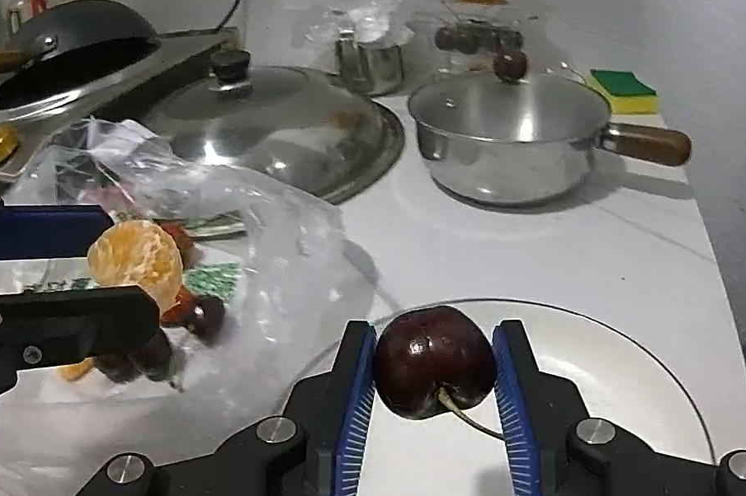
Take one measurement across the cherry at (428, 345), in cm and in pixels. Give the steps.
True span ≈ 2.5 cm
Edges: (420, 308), (444, 412)
Apparent span = √((444 - 420)² + (412 - 308)²) = 107 px
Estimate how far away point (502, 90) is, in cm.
41.4
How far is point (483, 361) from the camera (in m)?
0.110
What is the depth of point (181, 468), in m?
0.070
